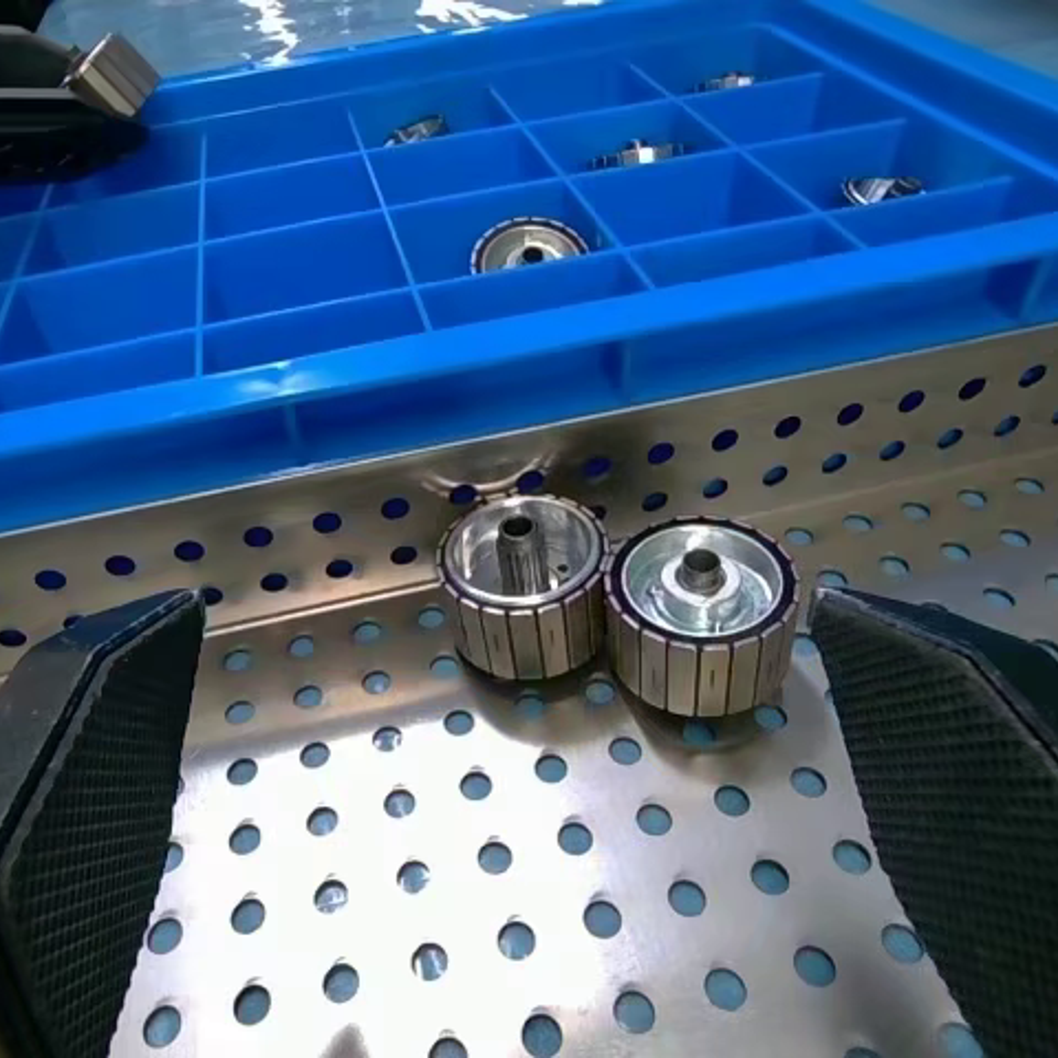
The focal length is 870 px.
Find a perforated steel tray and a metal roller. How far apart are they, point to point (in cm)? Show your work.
Perforated steel tray: pixel (435, 860), depth ~ 15.8 cm
Metal roller: pixel (699, 589), depth ~ 16.3 cm
Gap in the image plane ~ 7.0 cm
Depth gap = 16.3 - 15.8 = 0.5 cm
Straight-line distance = sqrt(gap in the image plane**2 + depth gap**2) = sqrt(7.0**2 + 0.5**2) = 7.0 cm
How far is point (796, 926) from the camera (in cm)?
14.2
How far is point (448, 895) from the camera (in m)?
0.153
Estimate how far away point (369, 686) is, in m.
0.188
